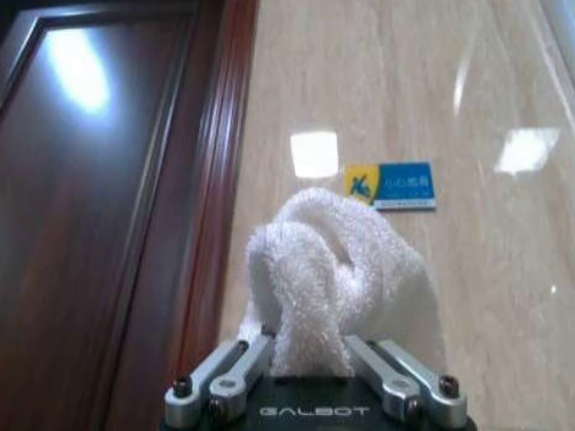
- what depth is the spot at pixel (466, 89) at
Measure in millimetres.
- 629 millimetres
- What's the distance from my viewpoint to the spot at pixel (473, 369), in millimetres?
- 444 millimetres
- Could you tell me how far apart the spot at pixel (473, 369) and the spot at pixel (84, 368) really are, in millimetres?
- 543 millimetres
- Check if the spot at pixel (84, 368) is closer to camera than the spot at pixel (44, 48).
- yep
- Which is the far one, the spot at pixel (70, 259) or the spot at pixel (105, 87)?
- the spot at pixel (105, 87)
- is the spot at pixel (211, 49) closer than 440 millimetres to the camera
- nope
